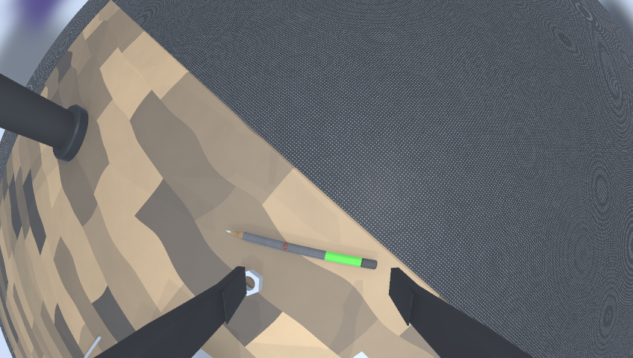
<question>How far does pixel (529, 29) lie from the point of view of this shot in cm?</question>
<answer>Roughly 109.4 cm</answer>
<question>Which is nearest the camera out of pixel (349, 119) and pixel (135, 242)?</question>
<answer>Pixel (135, 242)</answer>
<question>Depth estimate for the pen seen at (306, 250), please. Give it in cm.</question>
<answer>Roughly 19.5 cm</answer>
